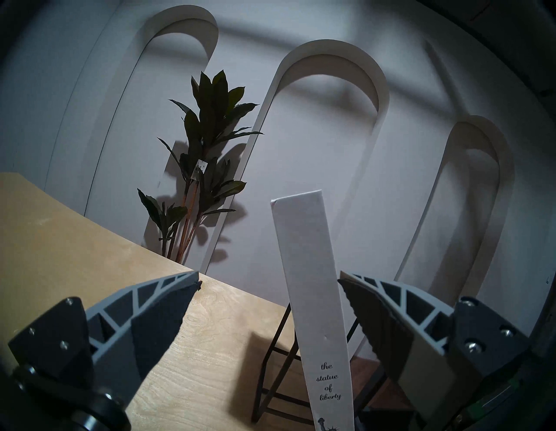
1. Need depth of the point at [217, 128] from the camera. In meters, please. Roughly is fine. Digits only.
1.21
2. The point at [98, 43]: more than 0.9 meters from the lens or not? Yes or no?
Yes.
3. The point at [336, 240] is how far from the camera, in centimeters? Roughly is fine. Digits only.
141
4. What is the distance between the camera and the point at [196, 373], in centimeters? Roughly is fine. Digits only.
26
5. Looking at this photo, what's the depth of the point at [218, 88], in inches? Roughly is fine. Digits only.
41
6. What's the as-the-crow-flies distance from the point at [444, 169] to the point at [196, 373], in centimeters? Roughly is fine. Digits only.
201
